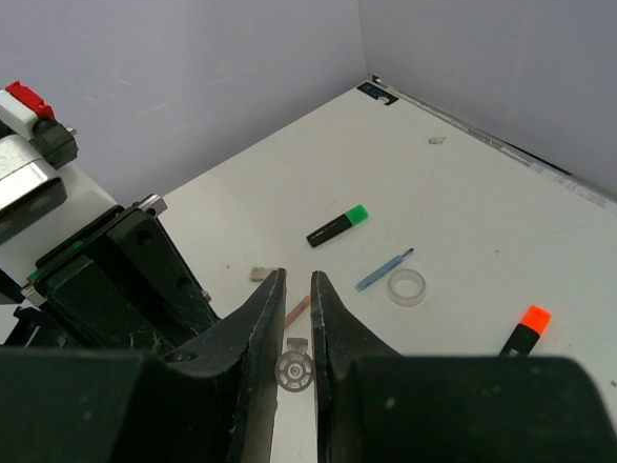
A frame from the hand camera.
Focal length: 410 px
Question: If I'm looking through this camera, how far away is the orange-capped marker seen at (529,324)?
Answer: 49.0 cm

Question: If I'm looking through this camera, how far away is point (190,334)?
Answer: 22.0 cm

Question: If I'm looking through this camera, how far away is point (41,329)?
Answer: 49.5 cm

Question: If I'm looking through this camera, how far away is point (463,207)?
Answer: 64.3 cm

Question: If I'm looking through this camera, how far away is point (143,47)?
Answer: 69.2 cm

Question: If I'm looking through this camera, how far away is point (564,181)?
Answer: 63.9 cm

